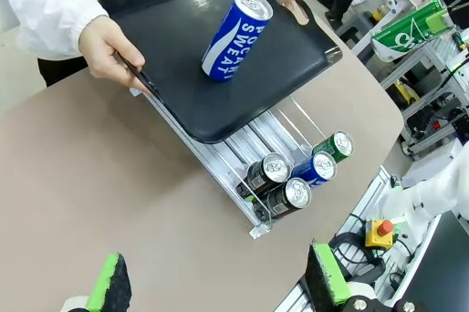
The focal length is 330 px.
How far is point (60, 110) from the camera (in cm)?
58.3
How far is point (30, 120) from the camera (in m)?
0.558
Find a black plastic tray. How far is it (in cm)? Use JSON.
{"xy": [171, 17], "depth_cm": 52.7}
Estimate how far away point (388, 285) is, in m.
0.818
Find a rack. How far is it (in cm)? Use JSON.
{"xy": [270, 133], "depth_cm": 69.7}
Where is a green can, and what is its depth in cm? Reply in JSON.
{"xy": [339, 145], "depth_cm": 56.4}
